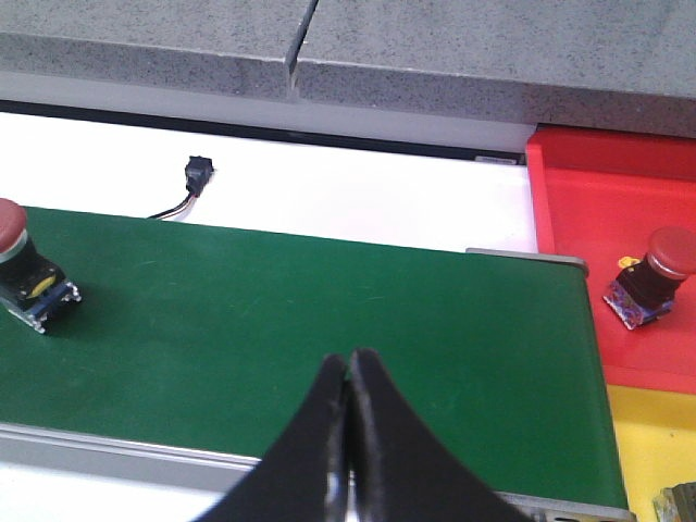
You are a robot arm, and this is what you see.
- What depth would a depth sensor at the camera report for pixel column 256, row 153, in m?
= 0.520
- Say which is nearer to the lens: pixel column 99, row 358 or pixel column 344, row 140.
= pixel column 99, row 358
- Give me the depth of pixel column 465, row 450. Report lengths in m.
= 0.274
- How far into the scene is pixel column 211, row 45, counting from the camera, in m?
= 0.465
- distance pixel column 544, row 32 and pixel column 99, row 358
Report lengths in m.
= 0.447
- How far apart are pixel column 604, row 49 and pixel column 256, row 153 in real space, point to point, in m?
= 0.325
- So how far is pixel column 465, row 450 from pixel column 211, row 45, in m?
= 0.381
